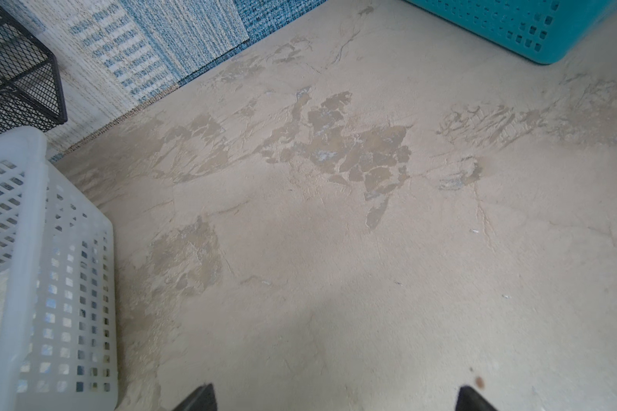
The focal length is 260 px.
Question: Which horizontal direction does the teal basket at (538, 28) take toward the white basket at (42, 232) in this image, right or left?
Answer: Left

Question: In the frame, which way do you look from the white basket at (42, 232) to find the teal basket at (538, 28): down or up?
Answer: Up

